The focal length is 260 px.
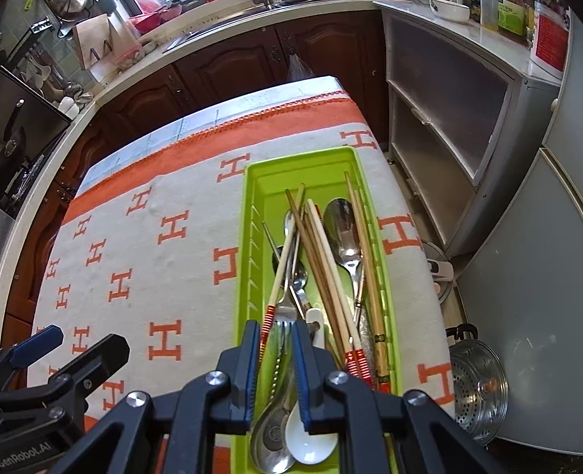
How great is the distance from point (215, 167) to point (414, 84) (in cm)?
68.3

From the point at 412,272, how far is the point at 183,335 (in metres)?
0.234

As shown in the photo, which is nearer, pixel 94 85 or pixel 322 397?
pixel 322 397

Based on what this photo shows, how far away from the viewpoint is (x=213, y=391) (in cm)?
6.7

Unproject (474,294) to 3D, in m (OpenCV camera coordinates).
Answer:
(0.550, 0.155, 0.621)

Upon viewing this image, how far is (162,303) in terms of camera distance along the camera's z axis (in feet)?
0.856

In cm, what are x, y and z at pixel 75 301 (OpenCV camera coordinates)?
(-34.6, 9.5, 30.0)

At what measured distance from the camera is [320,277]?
0.218 meters

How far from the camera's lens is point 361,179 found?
23.1cm

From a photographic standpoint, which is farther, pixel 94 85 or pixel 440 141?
pixel 94 85

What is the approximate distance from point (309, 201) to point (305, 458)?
8.98 inches

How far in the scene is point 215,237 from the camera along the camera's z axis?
29.1 centimetres

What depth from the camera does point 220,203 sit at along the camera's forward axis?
31.8 centimetres

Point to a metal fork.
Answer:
(284, 329)

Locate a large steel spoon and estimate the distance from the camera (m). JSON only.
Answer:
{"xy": [272, 439], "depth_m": 0.151}

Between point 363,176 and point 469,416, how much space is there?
0.651 metres

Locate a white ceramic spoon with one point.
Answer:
(310, 439)

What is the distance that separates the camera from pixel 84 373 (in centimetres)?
7.8

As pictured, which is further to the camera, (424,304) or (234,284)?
(234,284)

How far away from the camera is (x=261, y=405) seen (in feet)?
0.588
